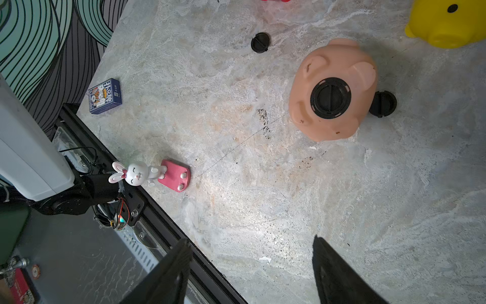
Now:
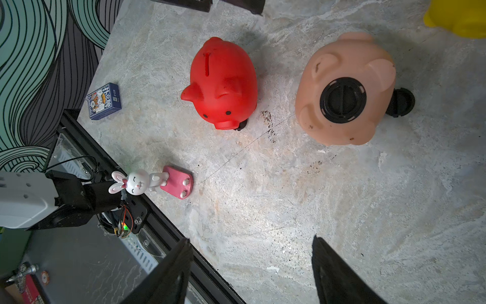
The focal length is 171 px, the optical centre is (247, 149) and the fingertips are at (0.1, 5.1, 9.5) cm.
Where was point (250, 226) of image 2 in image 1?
[245, 218]
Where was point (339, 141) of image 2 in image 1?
[327, 136]
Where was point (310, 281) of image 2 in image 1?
[300, 271]
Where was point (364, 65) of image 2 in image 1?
[349, 67]
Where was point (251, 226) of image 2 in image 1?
[245, 218]
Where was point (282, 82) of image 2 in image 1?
[277, 82]
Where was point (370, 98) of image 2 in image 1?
[354, 97]
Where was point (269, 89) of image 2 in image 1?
[265, 89]
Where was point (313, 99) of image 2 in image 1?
[304, 96]
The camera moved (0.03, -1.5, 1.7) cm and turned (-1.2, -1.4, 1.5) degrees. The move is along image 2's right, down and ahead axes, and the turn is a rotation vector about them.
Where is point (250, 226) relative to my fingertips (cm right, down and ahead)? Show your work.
Match in image 1: (245, 218)
Lens distortion: small
With the camera's turn undone = (245, 218) rotated by (1.2, 1.4, -1.5) degrees = (251, 214)
Disparity in y = 214 - 226 = -12 px
Pixels from centre = 214 - 149 = 65 px
Depth = (focal length · move down - pixels from centre · move ahead) / disparity = (171 · (-1.5) - 65 · 1.7) / (-12) = (-256.5 - 110.5) / (-12) = -367 / (-12) = 30.6 cm
Right of the camera ≈ 0.7 cm
Down from the camera ≈ 12.7 cm
From the fingertips = (right, down, depth) - fingertips = (0.7, 12.7, 30.6) - (0.1, 5.1, 9.5) = (0.6, 7.6, 21.1) cm
Between the fingers? no
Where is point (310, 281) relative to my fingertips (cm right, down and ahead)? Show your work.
Match in image 1: (300, 271)
Lens distortion: small
With the camera's turn undone = (300, 271) rotated by (1.2, 1.4, -1.5) degrees = (307, 265)
Disparity in y = 265 - 281 = -16 px
Pixels from centre = 265 - 149 = 116 px
Depth = (focal length · move down - pixels from centre · move ahead) / disparity = (171 · (-1.5) - 116 · 1.7) / (-16) = (-256.5 - 197.2) / (-16) = -453.7 / (-16) = 28.4 cm
Right of the camera ≈ 10.5 cm
Down from the camera ≈ 20.5 cm
From the fingertips = (right, down, depth) - fingertips = (10.5, 20.5, 28.4) - (0.1, 5.1, 9.5) = (10.4, 15.4, 18.9) cm
Between the fingers? no
